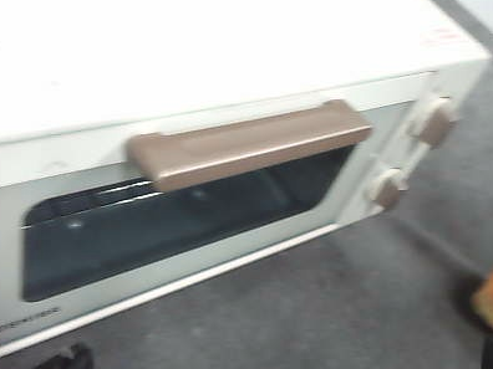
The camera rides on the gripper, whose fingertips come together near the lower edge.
What 3D move, in the hand's own frame, puts the fingertips on the handle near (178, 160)?
left by 0.048 metres / up by 0.011 metres / forward by 0.129 metres
